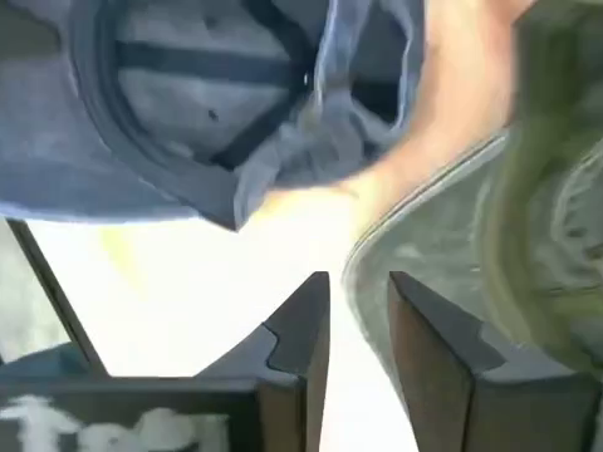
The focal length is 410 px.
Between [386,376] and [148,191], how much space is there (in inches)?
7.21

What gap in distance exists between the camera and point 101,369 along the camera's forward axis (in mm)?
352

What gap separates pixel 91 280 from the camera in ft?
1.138

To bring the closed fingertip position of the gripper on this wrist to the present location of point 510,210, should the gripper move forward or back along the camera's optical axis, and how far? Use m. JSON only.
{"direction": "forward", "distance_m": 0.092}

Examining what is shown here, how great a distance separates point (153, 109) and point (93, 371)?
9.51 inches

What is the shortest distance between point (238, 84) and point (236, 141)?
3.2 centimetres

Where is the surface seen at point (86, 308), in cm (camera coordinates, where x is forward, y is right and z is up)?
(35.2, -18.0, -6.9)

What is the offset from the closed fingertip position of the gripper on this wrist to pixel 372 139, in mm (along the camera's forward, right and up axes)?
(117, 22, 67)

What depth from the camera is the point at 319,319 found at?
0.076m

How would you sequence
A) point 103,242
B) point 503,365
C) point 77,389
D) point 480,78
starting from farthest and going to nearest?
point 103,242 → point 480,78 → point 503,365 → point 77,389

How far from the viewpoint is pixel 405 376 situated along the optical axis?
8.9 centimetres

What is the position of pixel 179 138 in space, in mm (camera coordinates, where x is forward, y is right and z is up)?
(244, -71, 51)

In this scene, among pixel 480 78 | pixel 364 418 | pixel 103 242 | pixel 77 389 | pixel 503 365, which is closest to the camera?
pixel 77 389

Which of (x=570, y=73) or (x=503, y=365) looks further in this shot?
(x=570, y=73)

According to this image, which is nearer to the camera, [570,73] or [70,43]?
[570,73]

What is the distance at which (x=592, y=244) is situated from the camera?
7.66 inches

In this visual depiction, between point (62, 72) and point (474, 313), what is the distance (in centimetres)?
25.6

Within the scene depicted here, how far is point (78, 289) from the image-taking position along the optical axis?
354mm

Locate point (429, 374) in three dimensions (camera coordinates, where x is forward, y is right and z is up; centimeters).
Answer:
(7.4, 2.4, -2.8)

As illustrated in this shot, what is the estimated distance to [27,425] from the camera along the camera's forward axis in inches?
1.38

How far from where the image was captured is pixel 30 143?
0.747 feet

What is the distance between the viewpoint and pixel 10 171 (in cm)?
22.5

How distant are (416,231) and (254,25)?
5.84 inches

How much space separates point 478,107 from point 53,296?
0.369m

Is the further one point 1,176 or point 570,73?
point 1,176

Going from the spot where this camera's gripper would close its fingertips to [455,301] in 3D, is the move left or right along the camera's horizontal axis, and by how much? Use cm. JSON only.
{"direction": "right", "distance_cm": 6.9}

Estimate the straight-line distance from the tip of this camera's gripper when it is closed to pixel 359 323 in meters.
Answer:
0.151
